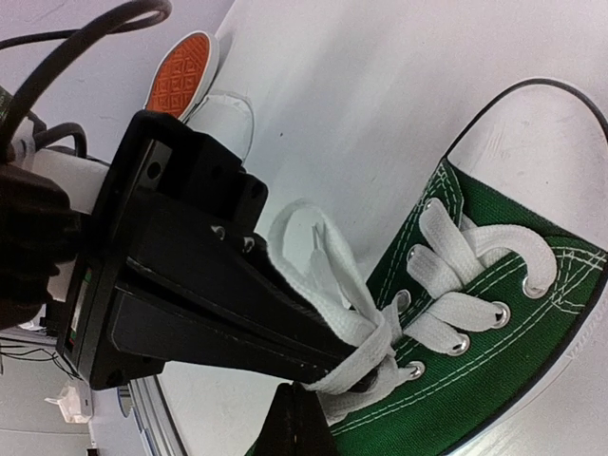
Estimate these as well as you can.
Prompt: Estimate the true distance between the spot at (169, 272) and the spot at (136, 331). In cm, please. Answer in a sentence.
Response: The 3D distance between the spot at (169, 272) and the spot at (136, 331) comes to 2 centimeters.

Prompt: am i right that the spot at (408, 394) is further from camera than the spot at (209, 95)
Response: nope

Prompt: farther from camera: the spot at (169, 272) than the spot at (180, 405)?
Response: nope

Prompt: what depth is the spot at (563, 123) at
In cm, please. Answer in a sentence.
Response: The spot at (563, 123) is at a depth of 8 centimeters.

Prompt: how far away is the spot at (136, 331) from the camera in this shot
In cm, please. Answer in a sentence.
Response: The distance between the lens and the spot at (136, 331) is 9 centimeters.

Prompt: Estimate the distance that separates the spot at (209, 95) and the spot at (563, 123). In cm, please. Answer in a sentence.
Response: distance from the spot at (209, 95) to the spot at (563, 123) is roughly 41 centimeters

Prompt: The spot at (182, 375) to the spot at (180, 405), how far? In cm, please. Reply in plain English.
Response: Straight-line distance, the spot at (182, 375) to the spot at (180, 405): 4 centimeters.

